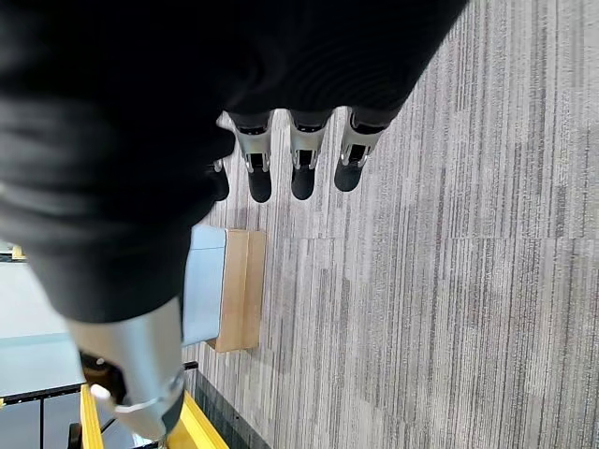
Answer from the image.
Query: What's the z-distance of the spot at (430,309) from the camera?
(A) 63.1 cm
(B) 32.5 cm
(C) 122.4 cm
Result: (A)
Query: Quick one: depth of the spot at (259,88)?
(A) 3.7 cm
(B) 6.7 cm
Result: (B)
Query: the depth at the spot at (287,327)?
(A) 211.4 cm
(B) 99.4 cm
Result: (B)
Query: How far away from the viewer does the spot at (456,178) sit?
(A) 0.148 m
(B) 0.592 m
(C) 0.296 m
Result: (B)
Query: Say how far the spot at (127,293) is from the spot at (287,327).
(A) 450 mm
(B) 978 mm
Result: (B)
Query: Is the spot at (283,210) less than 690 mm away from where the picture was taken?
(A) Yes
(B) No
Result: (B)
